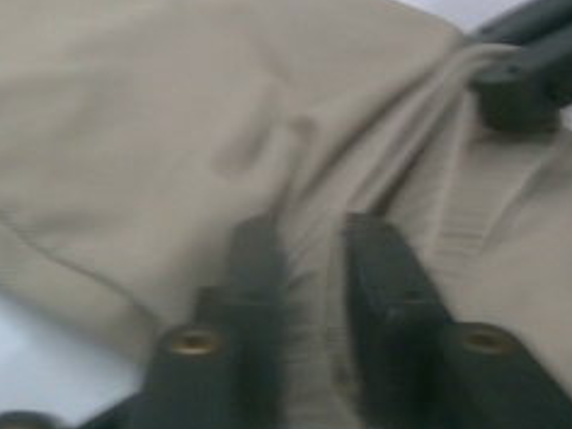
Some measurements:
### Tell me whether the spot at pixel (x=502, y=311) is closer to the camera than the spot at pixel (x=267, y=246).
No

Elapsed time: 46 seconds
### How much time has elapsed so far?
The elapsed time is 46 seconds.

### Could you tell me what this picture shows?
A close-up, slightly blurry view of dark gripper fingers around a fold of beige fabric, with another dark gripper-like part at the upper right and a pale surface behind.

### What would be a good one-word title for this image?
Grasp

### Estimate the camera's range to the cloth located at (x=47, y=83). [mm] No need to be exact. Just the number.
152

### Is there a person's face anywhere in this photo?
No, there isn't.

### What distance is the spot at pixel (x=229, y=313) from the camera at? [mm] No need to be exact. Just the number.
79

